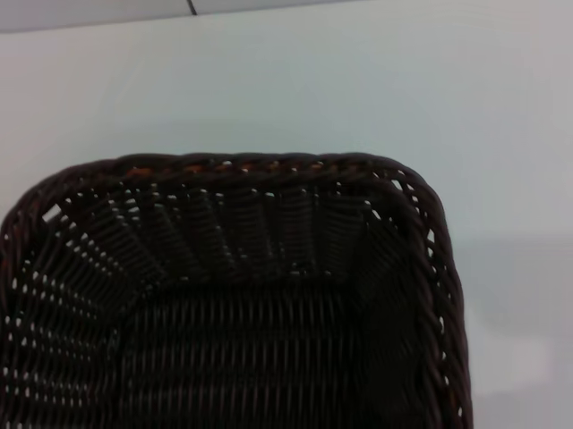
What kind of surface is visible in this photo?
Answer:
A plain white surface
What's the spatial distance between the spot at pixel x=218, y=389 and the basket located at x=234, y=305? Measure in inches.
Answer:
roughly 1.9 in
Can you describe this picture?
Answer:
An empty dark brown woven basket with rounded corners sits on a plain white surface, seen from above and partly cut off at the bottom.
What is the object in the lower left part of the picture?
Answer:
A dark woven basket
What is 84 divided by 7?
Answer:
12
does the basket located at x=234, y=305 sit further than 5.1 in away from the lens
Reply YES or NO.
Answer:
YES
